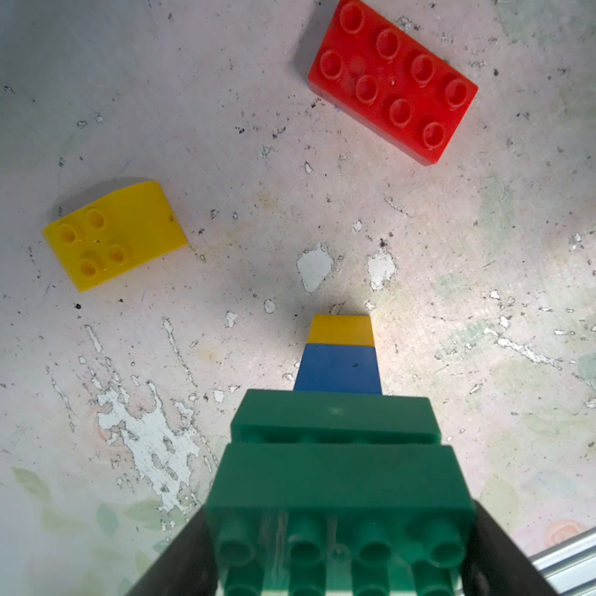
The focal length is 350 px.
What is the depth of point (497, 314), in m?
0.190
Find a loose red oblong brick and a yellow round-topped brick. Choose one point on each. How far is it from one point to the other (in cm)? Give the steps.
Loose red oblong brick: at (393, 78), depth ≈ 14.1 cm
Yellow round-topped brick: at (114, 234), depth ≈ 16.1 cm
Offset in the image plane ≈ 13.8 cm
Depth offset = 16.1 - 14.1 = 2.0 cm
Total distance = √(offset in the image plane² + depth offset²) = √(13.8² + 2.0²) = 13.9 cm
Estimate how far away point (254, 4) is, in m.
0.147
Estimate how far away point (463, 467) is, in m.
0.224
